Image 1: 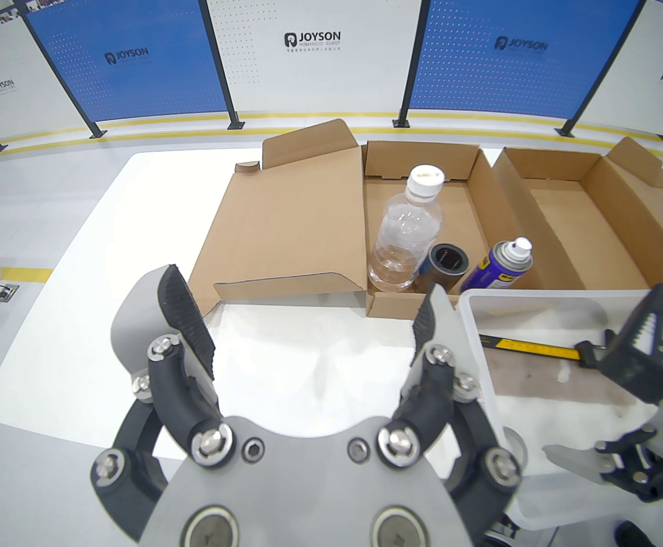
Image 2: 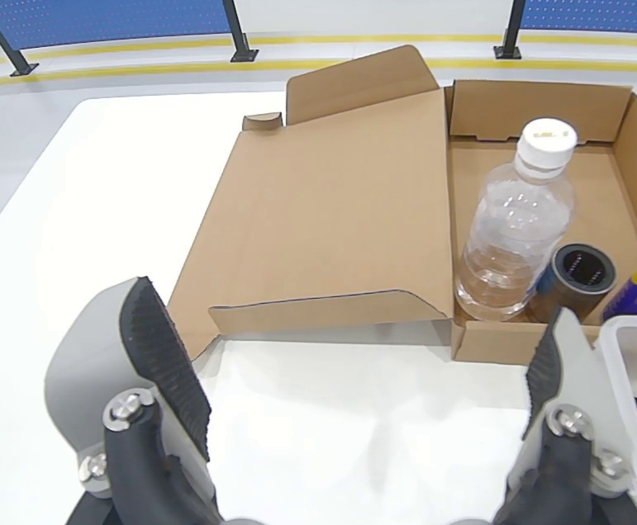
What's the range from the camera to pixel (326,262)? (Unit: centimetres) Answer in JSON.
{"result_cm": 36.5}

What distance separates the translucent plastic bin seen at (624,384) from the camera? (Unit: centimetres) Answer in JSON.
{"result_cm": 20.8}

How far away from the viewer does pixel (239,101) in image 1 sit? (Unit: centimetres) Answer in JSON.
{"result_cm": 209.4}

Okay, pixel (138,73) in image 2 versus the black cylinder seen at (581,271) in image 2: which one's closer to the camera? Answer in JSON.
{"result": "black cylinder seen at (581,271) in image 2"}

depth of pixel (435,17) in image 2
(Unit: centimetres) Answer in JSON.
{"result_cm": 208.7}

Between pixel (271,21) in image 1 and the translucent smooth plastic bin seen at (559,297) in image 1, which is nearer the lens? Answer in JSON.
{"result": "translucent smooth plastic bin seen at (559,297) in image 1"}

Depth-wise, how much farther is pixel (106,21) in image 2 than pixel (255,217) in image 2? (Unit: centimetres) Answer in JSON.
{"result_cm": 198.2}

